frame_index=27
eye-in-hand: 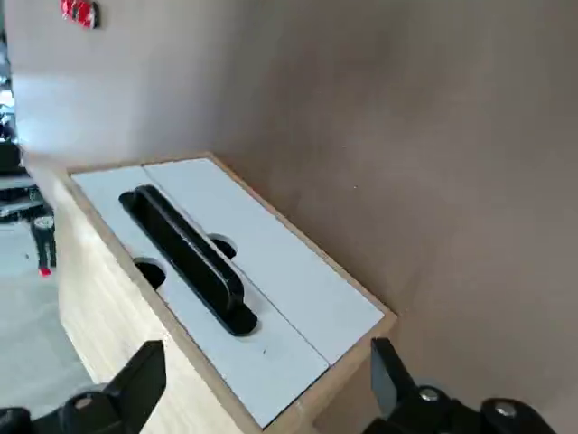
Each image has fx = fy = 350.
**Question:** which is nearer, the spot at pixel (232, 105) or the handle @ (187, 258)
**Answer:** the handle @ (187, 258)

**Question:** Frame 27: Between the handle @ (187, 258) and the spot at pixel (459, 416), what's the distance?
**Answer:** 26.4 centimetres

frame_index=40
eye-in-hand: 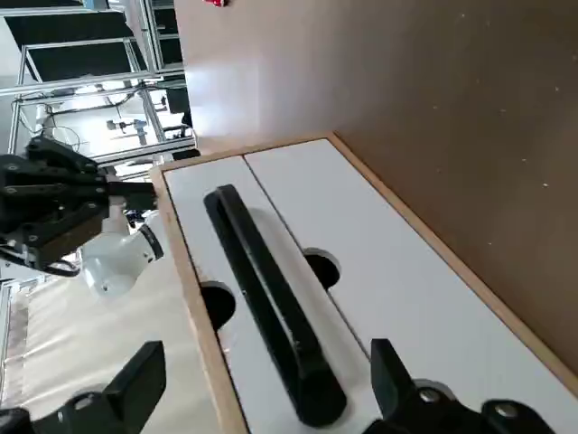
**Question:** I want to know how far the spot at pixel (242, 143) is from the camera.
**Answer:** 77.9 centimetres

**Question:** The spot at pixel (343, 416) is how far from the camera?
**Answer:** 19.1 centimetres

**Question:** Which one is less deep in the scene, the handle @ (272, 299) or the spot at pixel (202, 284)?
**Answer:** the handle @ (272, 299)

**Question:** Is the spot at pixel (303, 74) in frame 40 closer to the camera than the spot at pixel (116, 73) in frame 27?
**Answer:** yes

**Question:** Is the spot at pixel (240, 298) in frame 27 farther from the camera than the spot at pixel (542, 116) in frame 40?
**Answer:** yes

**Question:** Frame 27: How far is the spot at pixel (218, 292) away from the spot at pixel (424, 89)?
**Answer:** 24.9 centimetres

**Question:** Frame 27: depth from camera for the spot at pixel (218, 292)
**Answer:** 29.8 centimetres

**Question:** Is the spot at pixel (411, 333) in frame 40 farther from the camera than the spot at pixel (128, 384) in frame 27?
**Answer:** yes

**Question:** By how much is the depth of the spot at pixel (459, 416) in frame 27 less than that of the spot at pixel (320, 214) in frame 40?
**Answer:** 21.7 centimetres

